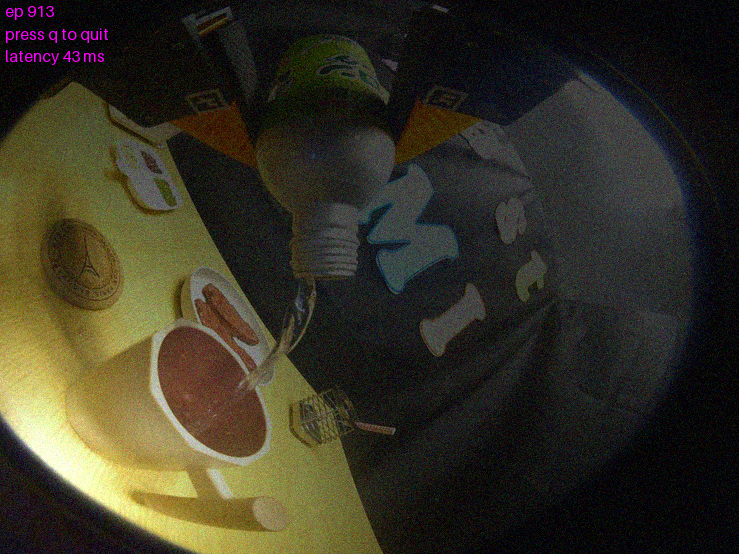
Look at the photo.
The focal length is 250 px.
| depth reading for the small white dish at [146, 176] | 21 cm |
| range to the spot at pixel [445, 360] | 82 cm |
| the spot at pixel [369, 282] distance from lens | 67 cm |
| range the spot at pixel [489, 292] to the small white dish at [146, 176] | 100 cm |
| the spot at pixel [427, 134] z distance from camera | 10 cm |
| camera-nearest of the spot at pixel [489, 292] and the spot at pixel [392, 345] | The spot at pixel [392, 345] |
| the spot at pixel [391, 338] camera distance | 72 cm |
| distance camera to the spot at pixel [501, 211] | 83 cm |
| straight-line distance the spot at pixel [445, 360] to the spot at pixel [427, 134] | 87 cm |
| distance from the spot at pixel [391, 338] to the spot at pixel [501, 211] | 66 cm |
